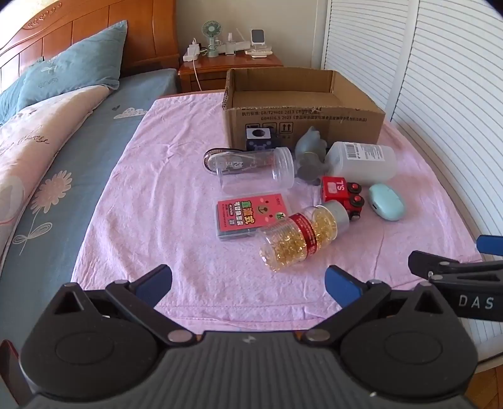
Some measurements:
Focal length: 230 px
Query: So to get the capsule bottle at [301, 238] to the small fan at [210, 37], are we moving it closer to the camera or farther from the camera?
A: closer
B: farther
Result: B
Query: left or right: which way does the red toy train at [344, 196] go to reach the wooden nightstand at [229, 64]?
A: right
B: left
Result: B
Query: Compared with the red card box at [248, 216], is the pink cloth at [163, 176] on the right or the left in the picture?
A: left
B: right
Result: A
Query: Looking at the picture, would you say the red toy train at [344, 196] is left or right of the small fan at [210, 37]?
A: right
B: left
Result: A
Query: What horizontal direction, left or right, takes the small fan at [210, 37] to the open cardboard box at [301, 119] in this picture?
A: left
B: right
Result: B
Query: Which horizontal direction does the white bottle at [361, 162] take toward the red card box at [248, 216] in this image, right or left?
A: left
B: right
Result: A
